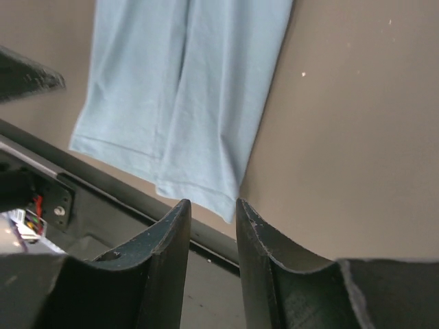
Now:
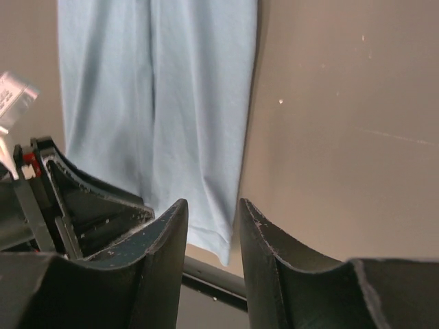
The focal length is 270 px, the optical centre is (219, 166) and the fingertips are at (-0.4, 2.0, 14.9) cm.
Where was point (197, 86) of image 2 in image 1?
[227, 49]
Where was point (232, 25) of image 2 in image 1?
out of view
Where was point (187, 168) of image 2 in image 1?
[204, 128]
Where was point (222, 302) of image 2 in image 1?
[216, 265]
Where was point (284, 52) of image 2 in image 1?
[314, 27]
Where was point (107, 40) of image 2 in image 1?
[145, 0]
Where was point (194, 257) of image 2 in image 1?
[197, 217]
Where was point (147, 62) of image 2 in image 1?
[182, 21]
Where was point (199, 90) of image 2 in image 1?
[229, 54]
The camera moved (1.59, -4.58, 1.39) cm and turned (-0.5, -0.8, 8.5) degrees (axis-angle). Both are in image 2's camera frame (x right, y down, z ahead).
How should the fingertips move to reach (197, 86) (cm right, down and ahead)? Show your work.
In image 1: (227, 49)
Lens distortion: small
With the camera's turn undone = (227, 49) rotated by (0.5, 0.8, -8.5) degrees = (213, 46)
Shift in y = 46 - 86 = -40 px
Pixels from centre = 46 - 166 = -120 px
Depth = (focal length * move down - pixels from centre * move ahead) / shift = (270 * (-4.58) - (-120) * 1.39) / (-40) = (-1236.6 - (-166.8)) / (-40) = -1069.8 / (-40) = 26.7 cm
Right of the camera = (x - centre x) * depth / focal length = (197 - 219) * 26.7 / 270 = -2.2 cm
Down from the camera = (y - centre y) * depth / focal length = (86 - 166) * 26.7 / 270 = -7.9 cm
Offset = (right, down, depth) - fingertips = (-2.2, -7.9, 26.7) - (-0.4, 2.0, 14.9) = (-1.8, -9.9, 11.8) cm
Between the fingers? no
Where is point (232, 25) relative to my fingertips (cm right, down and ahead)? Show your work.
In image 1: out of view, so can't triangulate
Depth ≈ 24.0 cm
Right of the camera ≈ 1.1 cm
Down from the camera ≈ -12.8 cm
Offset = (right, down, depth) - fingertips = (1.1, -12.8, 24.0) - (-0.4, 2.0, 14.9) = (1.5, -14.8, 9.1) cm
Between the fingers? no
